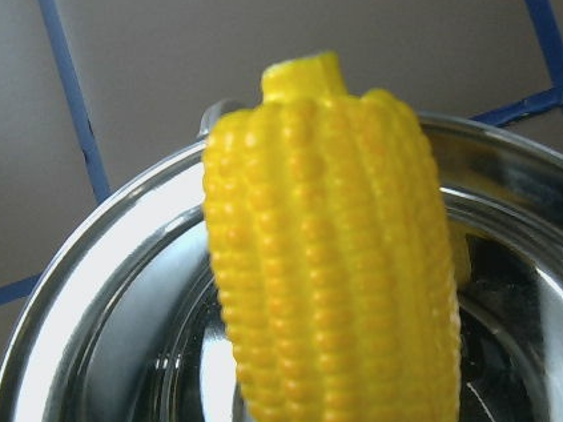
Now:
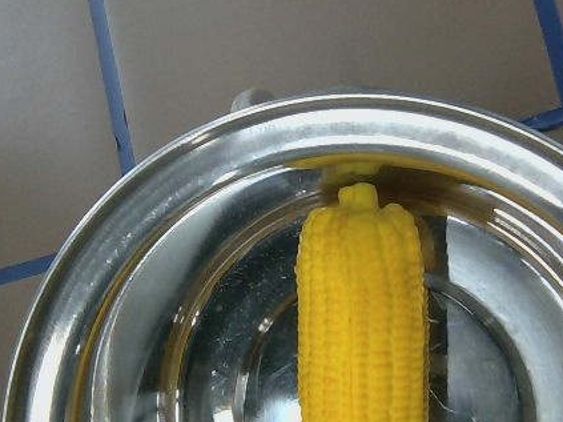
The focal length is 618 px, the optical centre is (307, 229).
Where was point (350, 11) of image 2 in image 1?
out of view
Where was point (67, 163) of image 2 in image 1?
[34, 180]
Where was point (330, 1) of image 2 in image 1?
out of view
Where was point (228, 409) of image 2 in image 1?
out of view
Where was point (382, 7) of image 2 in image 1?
out of view
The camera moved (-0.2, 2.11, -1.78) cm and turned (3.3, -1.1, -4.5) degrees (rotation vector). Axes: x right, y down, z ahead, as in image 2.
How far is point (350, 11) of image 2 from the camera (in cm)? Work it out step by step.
Same point in image 1: out of view, so can't triangulate
Depth: about 34.0 cm
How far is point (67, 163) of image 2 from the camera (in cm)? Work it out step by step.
Same point in image 1: (34, 180)
Lens distortion: small
Without the rotation = (34, 180) rotated by (-3.3, 1.1, 4.5) degrees = (52, 195)
Disparity in y = 195 - 163 = 32 px
Pixels from centre = 195 - 229 = -34 px
Depth = (focal length * move down - pixels from centre * move ahead) / disparity = (618 * 2.11 - (-34) * (-1.78)) / 32 = (1303.98 - 60.52) / 32 = 1243.46 / 32 = 38.9 cm
